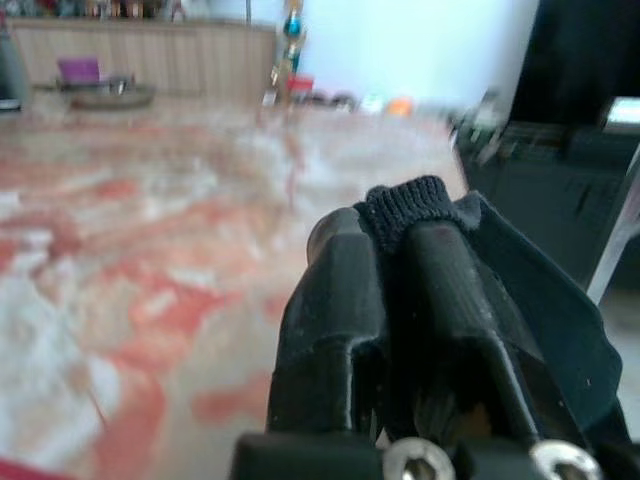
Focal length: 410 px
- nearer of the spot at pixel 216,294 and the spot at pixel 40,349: the spot at pixel 40,349
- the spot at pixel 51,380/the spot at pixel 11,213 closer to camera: the spot at pixel 51,380
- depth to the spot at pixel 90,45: 1.108 meters
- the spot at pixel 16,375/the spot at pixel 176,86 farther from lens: the spot at pixel 176,86
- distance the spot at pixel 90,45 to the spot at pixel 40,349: 1.185 meters
